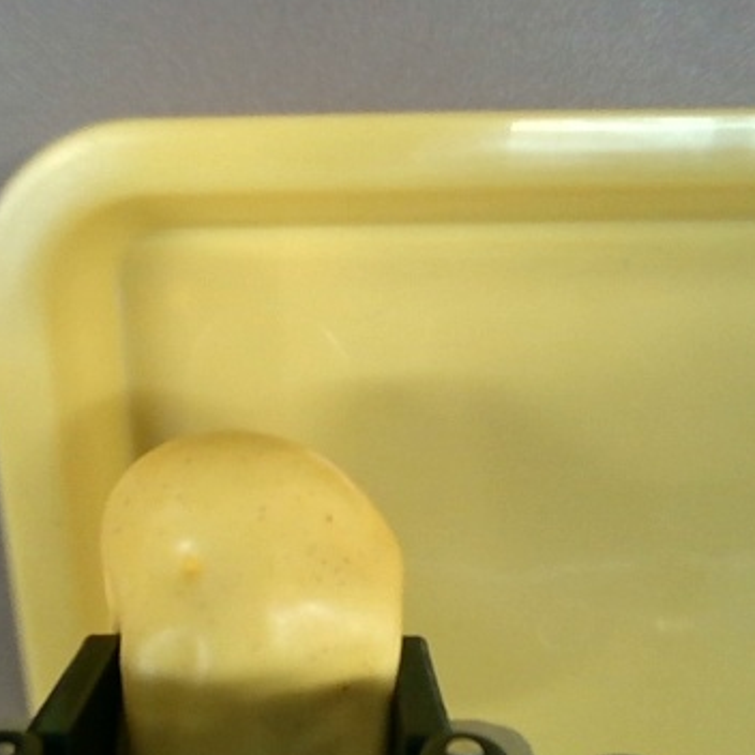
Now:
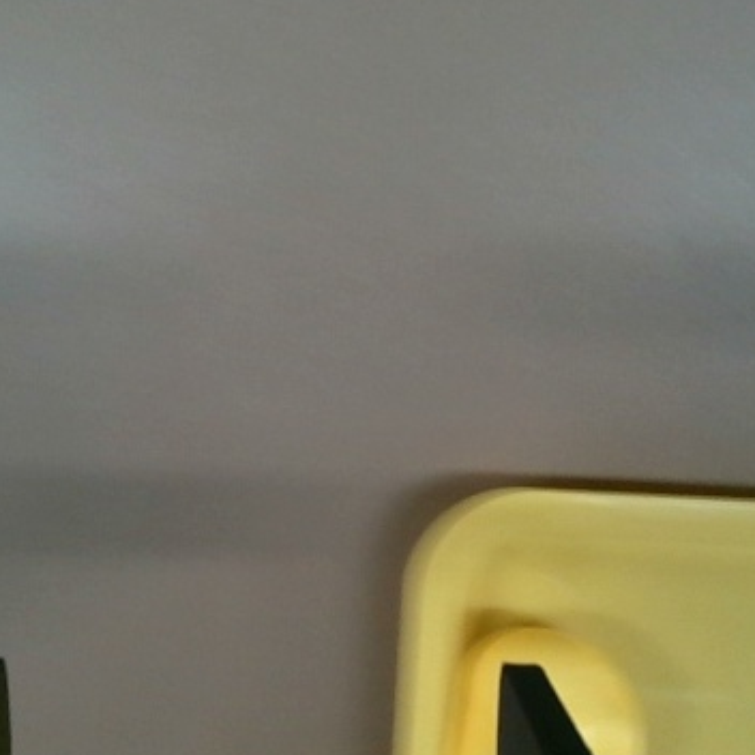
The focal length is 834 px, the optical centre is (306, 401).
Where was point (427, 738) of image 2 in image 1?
[44, 560]
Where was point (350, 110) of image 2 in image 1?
out of view
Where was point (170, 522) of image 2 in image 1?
out of view
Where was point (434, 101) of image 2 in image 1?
out of view
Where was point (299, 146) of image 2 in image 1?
out of view
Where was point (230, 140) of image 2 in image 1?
out of view
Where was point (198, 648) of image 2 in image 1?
out of view
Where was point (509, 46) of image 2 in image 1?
out of view
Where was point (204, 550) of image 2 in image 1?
out of view
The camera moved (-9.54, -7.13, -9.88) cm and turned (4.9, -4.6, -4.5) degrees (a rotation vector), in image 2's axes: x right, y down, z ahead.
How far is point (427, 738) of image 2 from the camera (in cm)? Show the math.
In image 1: (44, 560)
Lens distortion: small
Corrected for the turn = (44, 560) rotated by (-4.9, 4.6, 4.5) degrees = (97, 612)
Parallax in x = 97 - 427 = -330 px
Pixels from centre = 97 - 306 = -209 px
Depth = (focal length * move right - pixels from centre * move ahead) / parallax = (834 * (-9.54) - (-209) * (-9.88)) / (-330) = (-7956.36 - 2064.92) / (-330) = -10021.28 / (-330) = 30.4 cm
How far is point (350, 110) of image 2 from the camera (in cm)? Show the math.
In image 1: out of view, so can't triangulate
Depth ≈ 27.5 cm
